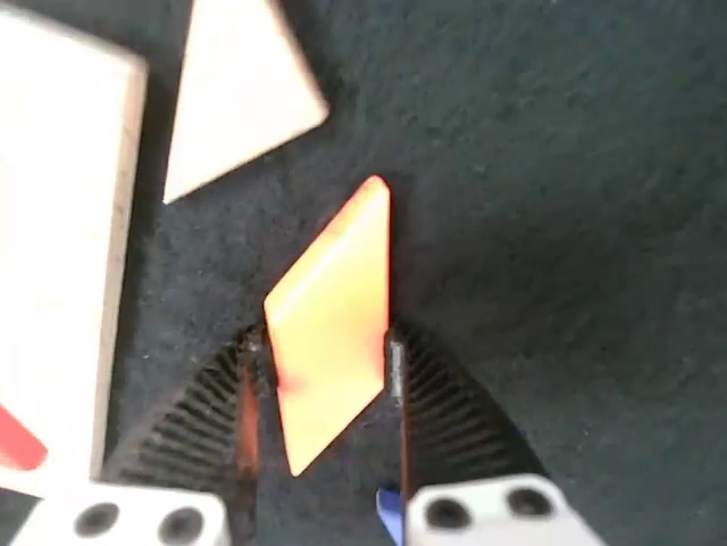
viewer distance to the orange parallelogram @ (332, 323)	114 mm
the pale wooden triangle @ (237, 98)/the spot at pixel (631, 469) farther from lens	the spot at pixel (631, 469)
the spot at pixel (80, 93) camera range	94 mm
